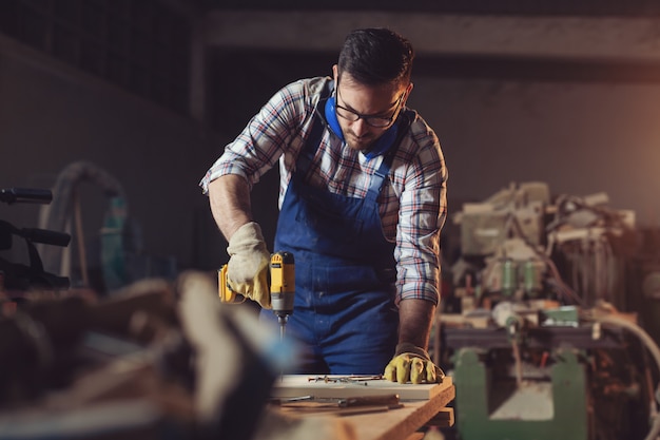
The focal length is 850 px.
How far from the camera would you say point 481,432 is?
4.51 metres

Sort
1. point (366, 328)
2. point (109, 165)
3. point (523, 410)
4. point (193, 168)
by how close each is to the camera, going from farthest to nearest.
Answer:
point (193, 168) → point (109, 165) → point (523, 410) → point (366, 328)

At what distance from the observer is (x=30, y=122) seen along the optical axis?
20.7 feet

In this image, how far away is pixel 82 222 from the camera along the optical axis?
698cm

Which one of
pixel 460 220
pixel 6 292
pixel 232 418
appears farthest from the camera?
pixel 460 220

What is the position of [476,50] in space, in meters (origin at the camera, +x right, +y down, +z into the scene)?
(1.66, -1.93, 9.68)

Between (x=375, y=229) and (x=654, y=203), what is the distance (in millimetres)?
9033

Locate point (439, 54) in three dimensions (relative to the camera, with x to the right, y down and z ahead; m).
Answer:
(1.25, -1.90, 9.78)

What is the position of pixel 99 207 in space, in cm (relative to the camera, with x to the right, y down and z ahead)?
(-196, -11, 726)

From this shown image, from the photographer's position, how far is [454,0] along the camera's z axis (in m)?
9.59

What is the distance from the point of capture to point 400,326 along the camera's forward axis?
2459mm

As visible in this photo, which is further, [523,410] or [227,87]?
[227,87]

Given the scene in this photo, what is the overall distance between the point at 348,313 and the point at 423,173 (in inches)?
19.0

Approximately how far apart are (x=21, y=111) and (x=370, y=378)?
4.89m

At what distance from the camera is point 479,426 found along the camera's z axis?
14.8ft

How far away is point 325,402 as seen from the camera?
1671 mm

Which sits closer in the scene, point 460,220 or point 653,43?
point 460,220

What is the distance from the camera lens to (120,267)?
6656 mm

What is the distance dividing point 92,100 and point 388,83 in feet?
17.5

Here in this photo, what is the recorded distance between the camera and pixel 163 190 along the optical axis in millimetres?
8656

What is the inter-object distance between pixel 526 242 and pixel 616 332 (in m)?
1.36

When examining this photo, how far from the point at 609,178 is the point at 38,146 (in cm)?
740

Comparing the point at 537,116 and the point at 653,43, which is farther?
the point at 537,116
